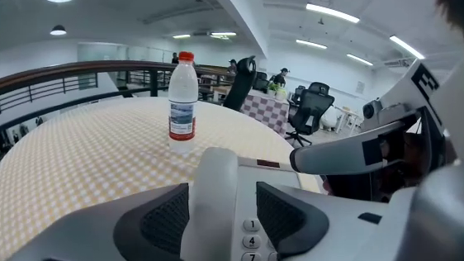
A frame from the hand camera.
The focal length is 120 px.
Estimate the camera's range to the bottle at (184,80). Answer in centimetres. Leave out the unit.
23.1
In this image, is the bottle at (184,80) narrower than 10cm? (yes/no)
Yes.
